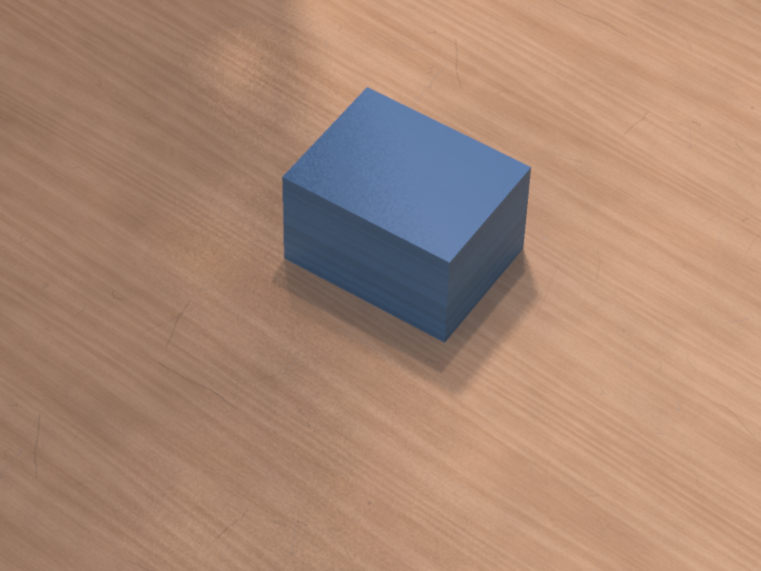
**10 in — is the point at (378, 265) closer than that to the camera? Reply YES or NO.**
NO.

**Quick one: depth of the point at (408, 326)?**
27.4 in.

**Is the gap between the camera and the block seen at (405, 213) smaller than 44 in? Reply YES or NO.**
YES.

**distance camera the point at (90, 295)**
27.7 in.

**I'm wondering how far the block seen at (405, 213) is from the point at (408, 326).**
1.5 in.

